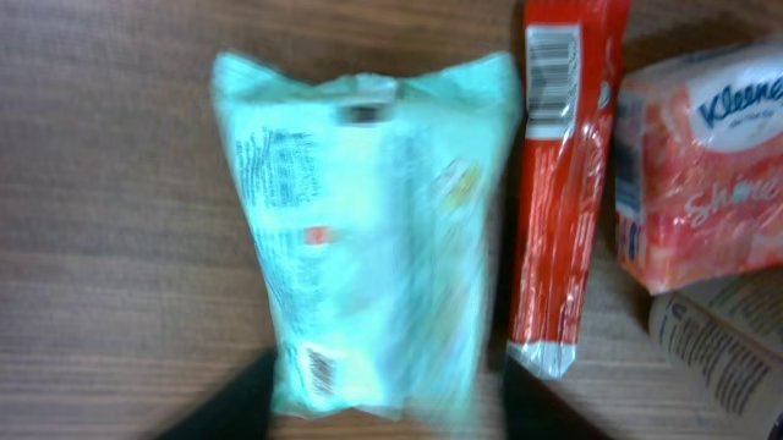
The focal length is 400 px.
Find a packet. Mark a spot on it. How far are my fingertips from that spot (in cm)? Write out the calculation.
Where the fingertips would meet: at (386, 364), depth: about 9.5 cm
Packet: at (700, 120), depth: about 11.3 cm
Ahead = object depth - fingertip depth = 11.3 - 9.5 = 1.8 cm
Right of the fingertips: about 9.0 cm
Down from the fingertips: about -6.3 cm
Straight-line distance = sqrt(ahead^2 + right^2 + down^2) = sqrt(1.8^2 + 9.0^2 + (-6.3)^2) = 11.1 cm
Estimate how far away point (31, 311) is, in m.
0.147
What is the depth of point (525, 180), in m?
0.134
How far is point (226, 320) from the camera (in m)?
0.158
